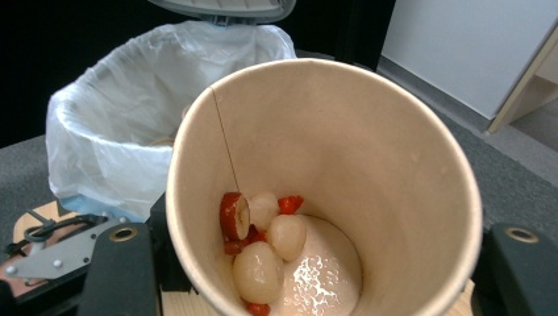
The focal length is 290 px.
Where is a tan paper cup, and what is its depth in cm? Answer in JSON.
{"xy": [304, 128], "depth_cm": 12.4}
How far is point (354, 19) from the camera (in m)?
1.386
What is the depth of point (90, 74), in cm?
27.4
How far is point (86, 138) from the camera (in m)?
0.214
